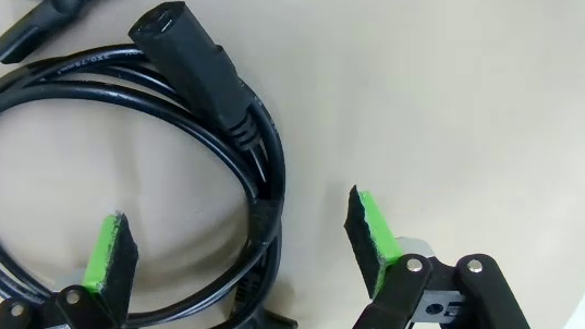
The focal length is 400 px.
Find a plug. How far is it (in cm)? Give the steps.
Location: (208, 81)
Edges: (180, 95), (227, 55)
Span in the image = sqrt((227 - 180)^2 + (95 - 55)^2) = 62 px
True span: about 2.0 cm
Distance = focal length * true span / span in the image = 400 * 2.0 / 62 = 12.9 cm
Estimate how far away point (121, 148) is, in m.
0.156
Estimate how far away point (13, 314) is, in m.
0.083
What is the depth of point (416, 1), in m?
0.146
